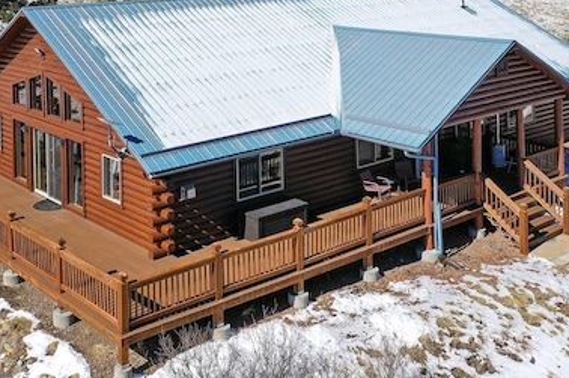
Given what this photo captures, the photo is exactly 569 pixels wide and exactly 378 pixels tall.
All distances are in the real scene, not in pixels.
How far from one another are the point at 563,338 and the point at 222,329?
22.0 feet

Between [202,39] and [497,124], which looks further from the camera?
[497,124]

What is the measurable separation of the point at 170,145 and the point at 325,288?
4498mm

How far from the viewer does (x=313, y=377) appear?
12144mm

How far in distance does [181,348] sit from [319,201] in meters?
6.07

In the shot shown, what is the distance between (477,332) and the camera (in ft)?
45.9

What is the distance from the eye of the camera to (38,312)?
1390 centimetres

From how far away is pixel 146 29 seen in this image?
57.2 feet

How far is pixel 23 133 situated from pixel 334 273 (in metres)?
9.39

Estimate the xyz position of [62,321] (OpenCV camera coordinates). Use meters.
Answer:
(-4.13, 2.46, 13.24)

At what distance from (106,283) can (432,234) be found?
8.15 metres

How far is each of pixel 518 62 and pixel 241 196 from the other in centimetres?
784

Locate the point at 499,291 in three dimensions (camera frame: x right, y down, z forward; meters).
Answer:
(4.56, 2.17, 15.60)

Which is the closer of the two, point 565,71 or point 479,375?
point 479,375

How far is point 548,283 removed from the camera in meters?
16.1

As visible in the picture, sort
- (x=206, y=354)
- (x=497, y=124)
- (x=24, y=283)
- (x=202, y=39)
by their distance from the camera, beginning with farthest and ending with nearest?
(x=497, y=124) → (x=202, y=39) → (x=24, y=283) → (x=206, y=354)

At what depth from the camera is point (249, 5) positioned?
20.5 m

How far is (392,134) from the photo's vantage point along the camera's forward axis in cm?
1607

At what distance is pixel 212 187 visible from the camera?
50.4 ft

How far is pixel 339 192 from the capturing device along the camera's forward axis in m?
17.9

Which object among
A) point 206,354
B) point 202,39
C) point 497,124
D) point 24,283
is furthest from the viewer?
point 497,124

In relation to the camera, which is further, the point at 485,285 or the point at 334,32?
the point at 334,32

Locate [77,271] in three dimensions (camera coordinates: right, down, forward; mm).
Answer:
(-3675, 1468, 12618)
